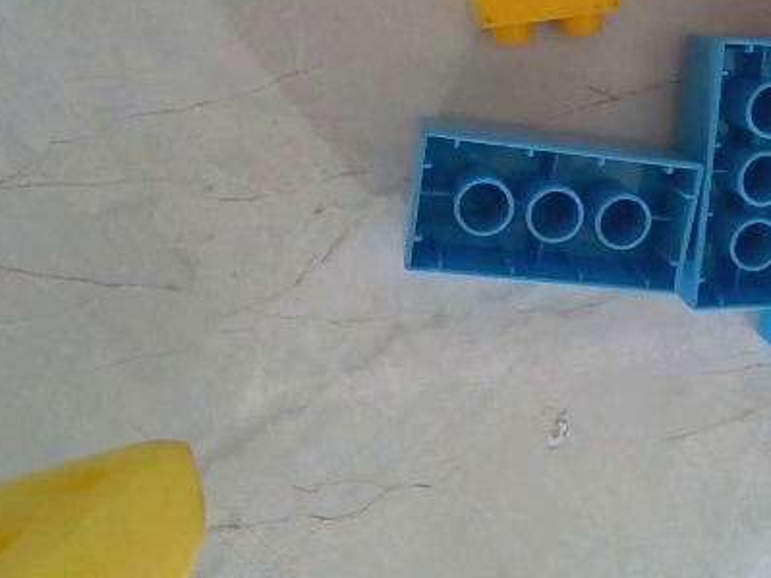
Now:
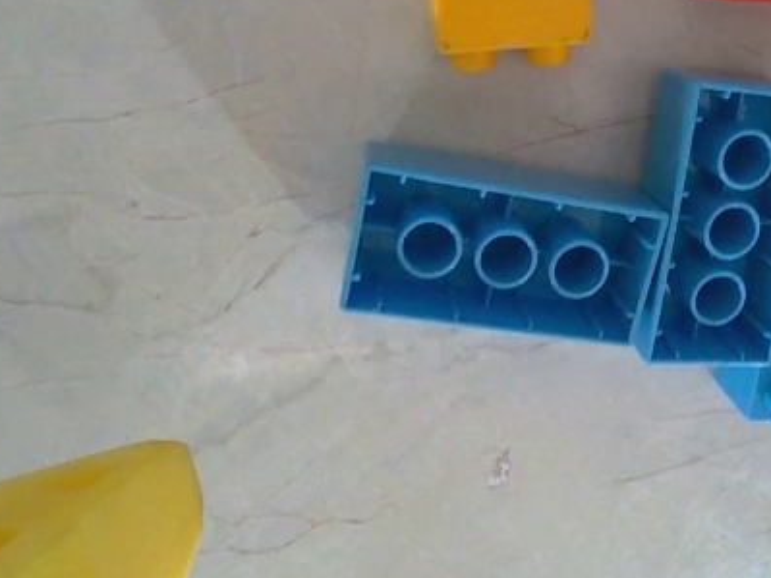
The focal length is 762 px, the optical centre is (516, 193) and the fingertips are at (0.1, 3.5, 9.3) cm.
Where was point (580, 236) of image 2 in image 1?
[622, 192]
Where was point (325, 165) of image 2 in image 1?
[381, 142]
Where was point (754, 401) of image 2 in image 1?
out of view
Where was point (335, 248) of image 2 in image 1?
[393, 220]
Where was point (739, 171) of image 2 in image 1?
[766, 121]
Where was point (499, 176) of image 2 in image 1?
[544, 138]
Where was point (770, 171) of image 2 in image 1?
out of view
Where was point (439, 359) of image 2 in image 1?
[496, 323]
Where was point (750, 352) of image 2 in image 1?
out of view
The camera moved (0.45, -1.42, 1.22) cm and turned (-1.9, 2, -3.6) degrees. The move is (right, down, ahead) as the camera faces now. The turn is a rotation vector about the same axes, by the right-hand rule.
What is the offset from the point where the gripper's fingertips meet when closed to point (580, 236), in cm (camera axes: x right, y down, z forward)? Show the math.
In image 1: (622, 192)
Lens distortion: small
With the camera's turn undone = (622, 192) rotated by (1.9, -2, 3.6) degrees = (596, 173)
Disparity in y = 173 - 236 = -63 px
Pixels from centre = 173 - 193 = -20 px
Depth = (focal length * move down - pixels from centre * move ahead) / disparity = (762 * (-1.42) - (-20) * 1.22) / (-63) = (-1082.04 - (-24.4)) / (-63) = -1057.64 / (-63) = 16.8 cm
Right of the camera = (x - centre x) * depth / focal length = (580 - 516) * 16.8 / 762 = 1.4 cm
Down from the camera = (y - centre y) * depth / focal length = (236 - 193) * 16.8 / 762 = 0.9 cm
From the fingertips = (right, down, depth) - fingertips = (1.4, 0.9, 16.8) - (0.1, 3.5, 9.3) = (1.3, -2.6, 7.5) cm
Between the fingers? no
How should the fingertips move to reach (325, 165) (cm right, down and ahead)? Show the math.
In image 1: (381, 142)
Lens distortion: small
With the camera's turn undone = (381, 142) rotated by (1.9, -2, 3.6) degrees = (357, 107)
Disparity in y = 107 - 165 = -58 px
Pixels from centre = 107 - 193 = -86 px
Depth = (focal length * move down - pixels from centre * move ahead) / disparity = (762 * (-1.42) - (-86) * 1.22) / (-58) = (-1082.04 - (-104.92)) / (-58) = -977.12 / (-58) = 16.8 cm
Right of the camera = (x - centre x) * depth / focal length = (325 - 516) * 16.8 / 762 = -4.2 cm
Down from the camera = (y - centre y) * depth / focal length = (165 - 193) * 16.8 / 762 = -0.6 cm
From the fingertips = (right, down, depth) - fingertips = (-4.2, -0.6, 16.8) - (0.1, 3.5, 9.3) = (-4.3, -4.1, 7.5) cm
Between the fingers? no
